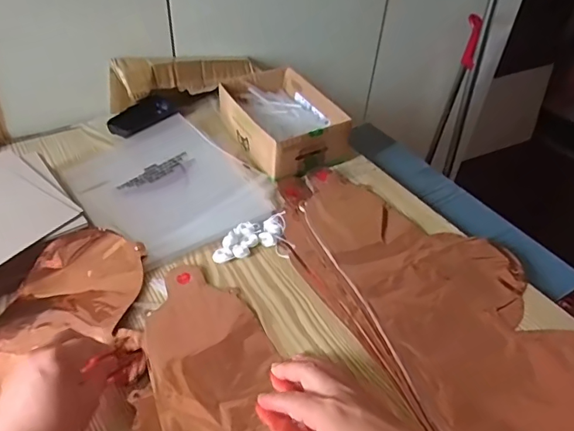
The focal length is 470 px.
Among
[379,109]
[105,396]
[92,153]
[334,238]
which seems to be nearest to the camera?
[105,396]

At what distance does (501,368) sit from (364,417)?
17.9 cm

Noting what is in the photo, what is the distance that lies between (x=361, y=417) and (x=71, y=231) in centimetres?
36.0

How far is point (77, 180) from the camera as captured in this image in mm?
634

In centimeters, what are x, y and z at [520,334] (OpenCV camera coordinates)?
(23.8, 12.1, 48.9)

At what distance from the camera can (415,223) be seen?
1.993 feet

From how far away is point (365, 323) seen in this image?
48.7 cm

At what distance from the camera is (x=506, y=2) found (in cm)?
118.8

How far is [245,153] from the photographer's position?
0.709 m

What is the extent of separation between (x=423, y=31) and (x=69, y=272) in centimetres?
114.5

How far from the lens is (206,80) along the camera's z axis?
2.614 feet

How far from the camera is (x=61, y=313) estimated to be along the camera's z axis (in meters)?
0.464

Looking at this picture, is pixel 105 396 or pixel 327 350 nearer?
pixel 105 396

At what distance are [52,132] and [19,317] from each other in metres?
0.376

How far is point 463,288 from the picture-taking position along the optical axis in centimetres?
52.5

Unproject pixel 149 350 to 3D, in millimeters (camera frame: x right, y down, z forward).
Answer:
(-132, 130, 442)

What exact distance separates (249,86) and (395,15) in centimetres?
76.6

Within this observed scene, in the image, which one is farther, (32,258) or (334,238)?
(334,238)

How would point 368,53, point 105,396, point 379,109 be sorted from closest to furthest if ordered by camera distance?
point 105,396
point 368,53
point 379,109

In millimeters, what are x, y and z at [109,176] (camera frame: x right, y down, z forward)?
(-248, -54, 639)

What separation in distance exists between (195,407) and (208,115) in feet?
1.717

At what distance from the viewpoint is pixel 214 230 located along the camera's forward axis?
0.581 metres
